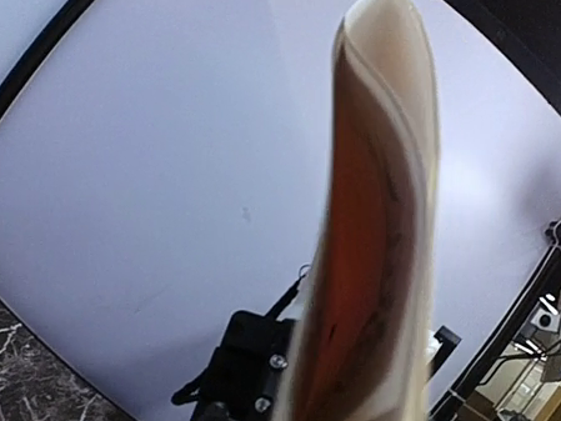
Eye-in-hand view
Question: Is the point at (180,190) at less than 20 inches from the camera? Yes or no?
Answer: No

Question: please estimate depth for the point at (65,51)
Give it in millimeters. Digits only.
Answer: 705

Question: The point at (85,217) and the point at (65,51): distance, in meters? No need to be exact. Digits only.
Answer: 0.32

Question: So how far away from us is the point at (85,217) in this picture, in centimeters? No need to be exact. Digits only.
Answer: 70

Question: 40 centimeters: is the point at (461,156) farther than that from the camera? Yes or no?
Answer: Yes

